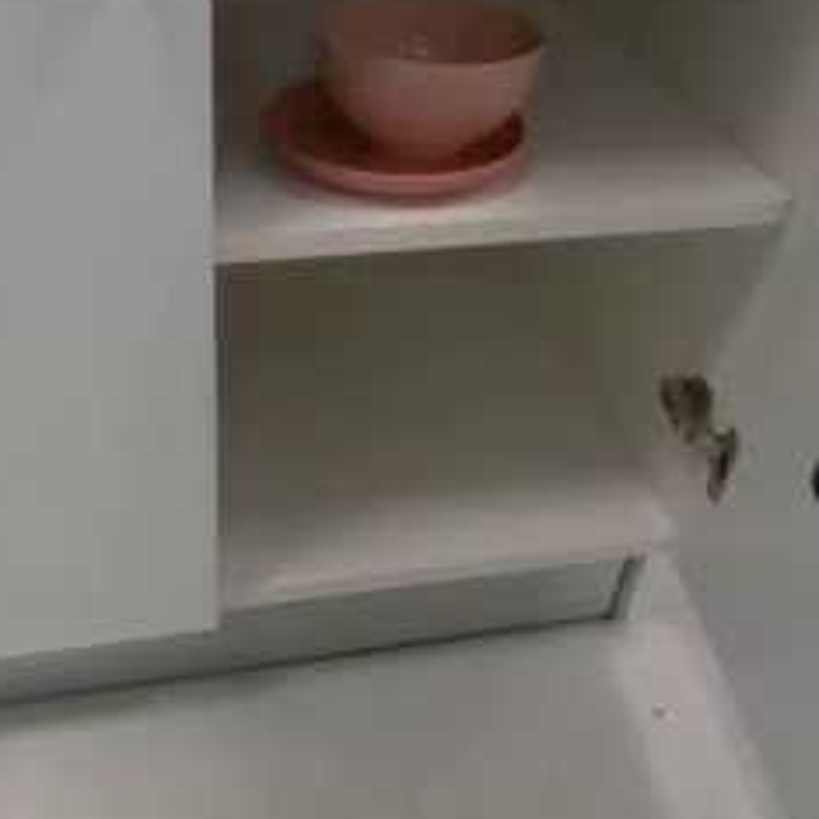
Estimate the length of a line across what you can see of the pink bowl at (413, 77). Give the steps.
True size ≈ 12.4 cm
Endpoints: (323, 77), (533, 77)
Size in the image = 533 - 323 = 210 px
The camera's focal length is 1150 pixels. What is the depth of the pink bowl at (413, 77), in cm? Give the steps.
Distance = focal length · true size / size in the image = 1150 · 12.4 / 210 = 67.9 cm
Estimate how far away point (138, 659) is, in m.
0.881
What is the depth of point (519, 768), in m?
0.860
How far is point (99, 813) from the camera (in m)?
0.817
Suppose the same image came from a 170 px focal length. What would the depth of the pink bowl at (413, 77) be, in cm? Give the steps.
Distance = focal length · true size / size in the image = 170 · 12.4 / 210 = 10.0 cm
